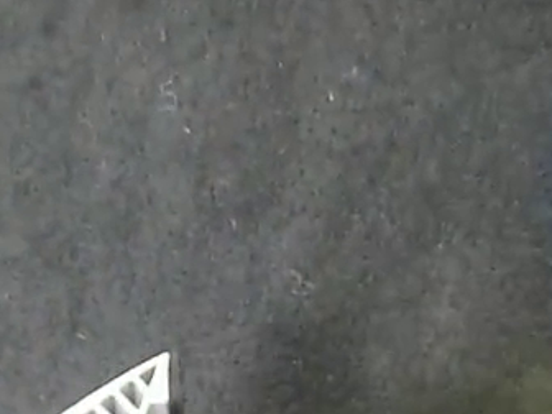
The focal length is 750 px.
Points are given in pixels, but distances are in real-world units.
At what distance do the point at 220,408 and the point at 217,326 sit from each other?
0.60 inches

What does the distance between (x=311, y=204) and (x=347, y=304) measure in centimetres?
2.0

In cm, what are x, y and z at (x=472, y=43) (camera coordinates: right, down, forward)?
(3.6, -3.0, 14.6)

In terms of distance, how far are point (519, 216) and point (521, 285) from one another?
0.041ft

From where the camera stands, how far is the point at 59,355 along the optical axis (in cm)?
14.1

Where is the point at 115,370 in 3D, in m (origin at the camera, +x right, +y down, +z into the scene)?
(-0.031, 0.031, 0.139)

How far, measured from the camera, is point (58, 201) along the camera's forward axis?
5.77 inches

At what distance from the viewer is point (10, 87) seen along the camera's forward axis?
152mm

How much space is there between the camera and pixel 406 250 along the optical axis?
14.0cm

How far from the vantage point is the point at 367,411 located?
135 mm

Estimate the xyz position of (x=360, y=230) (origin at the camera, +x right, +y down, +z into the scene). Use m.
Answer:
(0.016, 0.005, 0.141)

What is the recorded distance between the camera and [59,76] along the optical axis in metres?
0.152

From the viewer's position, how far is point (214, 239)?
14.3 cm

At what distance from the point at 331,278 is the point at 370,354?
0.016m

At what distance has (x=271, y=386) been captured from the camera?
137 millimetres

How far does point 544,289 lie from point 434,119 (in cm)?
3.7

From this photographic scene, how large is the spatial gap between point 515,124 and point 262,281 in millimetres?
54

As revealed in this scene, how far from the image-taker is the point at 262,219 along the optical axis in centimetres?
14.3
